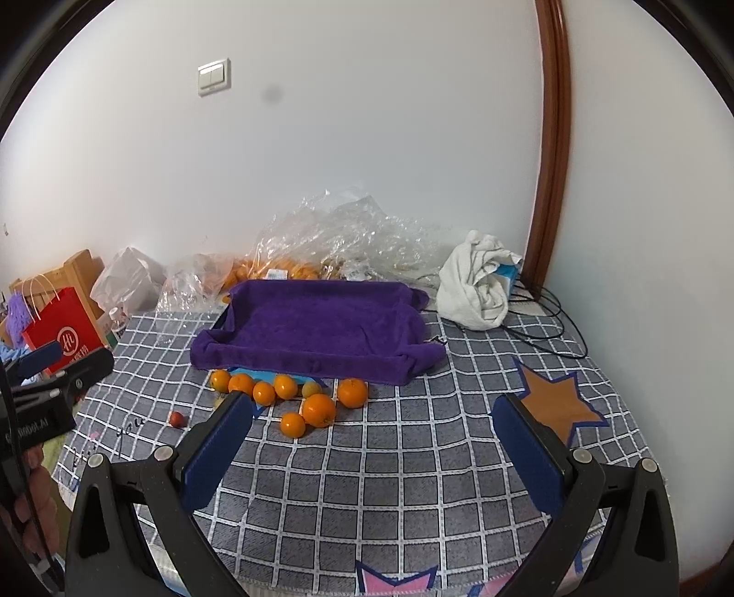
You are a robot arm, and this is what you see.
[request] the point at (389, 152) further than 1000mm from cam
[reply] No.
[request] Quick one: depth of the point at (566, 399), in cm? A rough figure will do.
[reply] Around 34cm.
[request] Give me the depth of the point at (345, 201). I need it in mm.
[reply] Around 608mm.
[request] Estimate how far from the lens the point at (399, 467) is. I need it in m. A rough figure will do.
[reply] Around 0.28m.
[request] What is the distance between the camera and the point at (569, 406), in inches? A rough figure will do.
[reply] Around 13in.
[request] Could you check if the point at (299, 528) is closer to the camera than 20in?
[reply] Yes.
